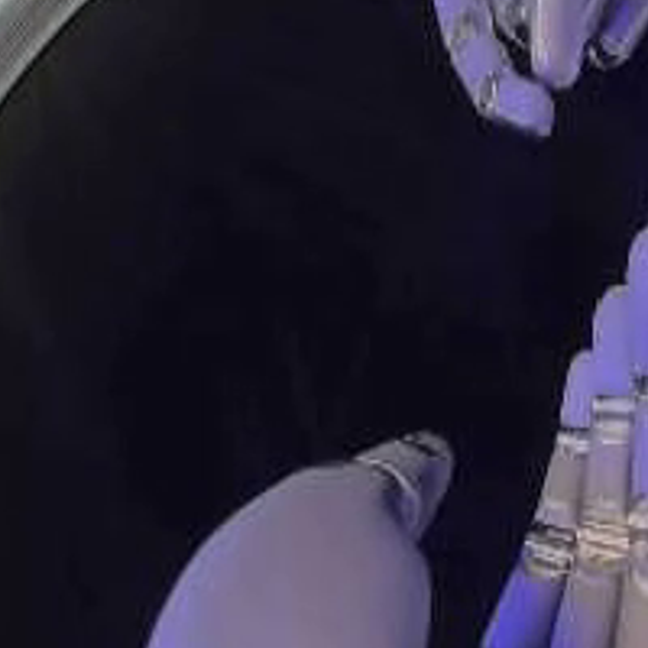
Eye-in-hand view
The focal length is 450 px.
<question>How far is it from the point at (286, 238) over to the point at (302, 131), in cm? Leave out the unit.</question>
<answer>21.2</answer>
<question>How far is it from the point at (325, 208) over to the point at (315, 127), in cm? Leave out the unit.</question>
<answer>17.2</answer>
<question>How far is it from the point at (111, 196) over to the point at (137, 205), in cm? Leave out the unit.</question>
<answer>8.3</answer>
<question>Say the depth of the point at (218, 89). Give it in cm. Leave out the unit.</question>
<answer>98.8</answer>
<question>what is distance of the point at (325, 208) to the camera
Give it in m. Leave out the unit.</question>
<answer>0.819</answer>
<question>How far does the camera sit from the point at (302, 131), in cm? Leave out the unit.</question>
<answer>89.8</answer>
